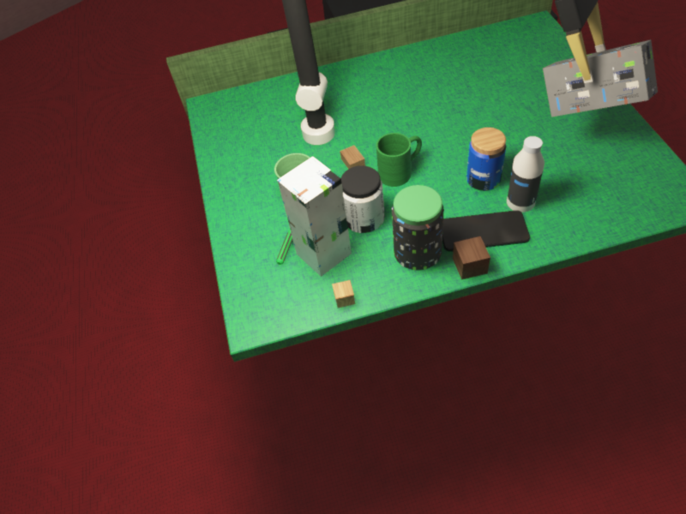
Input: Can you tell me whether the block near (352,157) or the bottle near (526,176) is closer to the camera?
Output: the bottle
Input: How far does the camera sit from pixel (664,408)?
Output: 184.9 cm
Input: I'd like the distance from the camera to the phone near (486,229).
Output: 113.2 cm
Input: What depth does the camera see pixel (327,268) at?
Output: 111.1 cm
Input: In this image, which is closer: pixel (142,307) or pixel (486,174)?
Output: pixel (486,174)
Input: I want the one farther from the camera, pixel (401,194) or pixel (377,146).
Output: pixel (377,146)
